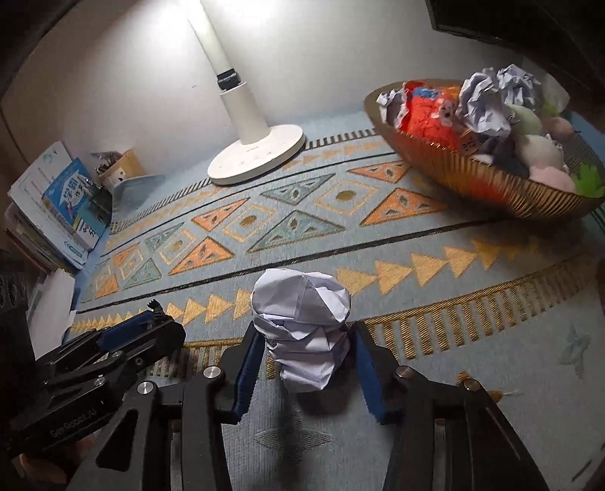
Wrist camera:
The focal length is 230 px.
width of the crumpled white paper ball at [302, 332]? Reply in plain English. To grasp the crumpled white paper ball at [302, 332], the gripper must open about 4.2 centimeters.
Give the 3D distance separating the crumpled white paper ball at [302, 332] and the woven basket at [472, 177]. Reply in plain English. Measured in 3D, the distance from the crumpled white paper ball at [302, 332] to the woven basket at [472, 177] is 12.7 centimeters.
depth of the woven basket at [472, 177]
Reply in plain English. From the lens, the woven basket at [472, 177] is about 10.2 centimeters away.
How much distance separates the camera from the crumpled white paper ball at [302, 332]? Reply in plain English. The crumpled white paper ball at [302, 332] appears at a camera distance of 9.8 centimeters.
